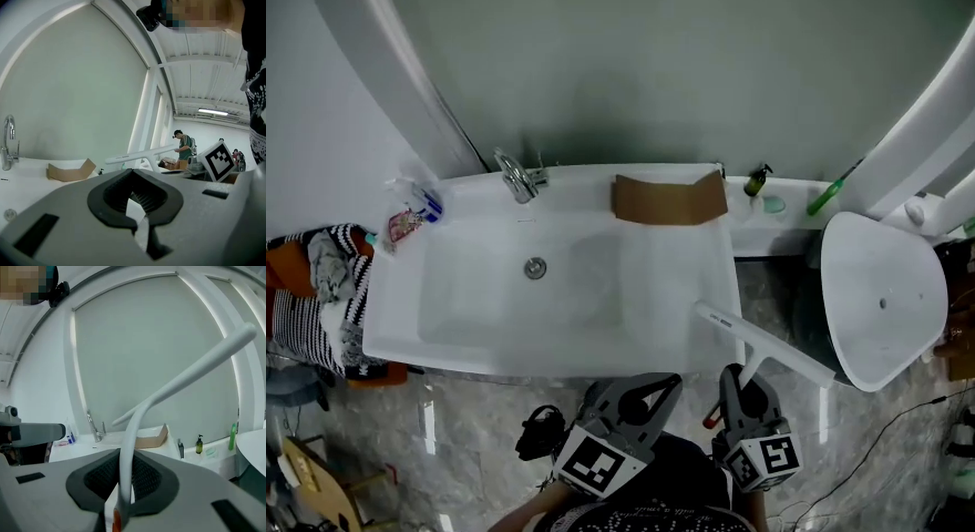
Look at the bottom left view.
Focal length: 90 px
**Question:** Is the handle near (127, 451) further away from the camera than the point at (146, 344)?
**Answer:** no

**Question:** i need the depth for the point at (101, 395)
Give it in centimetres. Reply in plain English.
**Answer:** The point at (101, 395) is at a depth of 82.9 centimetres.

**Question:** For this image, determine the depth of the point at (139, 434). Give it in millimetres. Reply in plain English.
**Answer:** The depth of the point at (139, 434) is 583 millimetres.

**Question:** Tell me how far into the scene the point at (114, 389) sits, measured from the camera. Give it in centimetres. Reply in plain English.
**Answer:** Relative to the camera, the point at (114, 389) sits at a depth of 80.0 centimetres.

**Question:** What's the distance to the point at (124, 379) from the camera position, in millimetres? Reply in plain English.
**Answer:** The point at (124, 379) lies at roughly 772 millimetres from the camera.

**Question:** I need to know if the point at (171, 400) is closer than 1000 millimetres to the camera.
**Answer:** yes

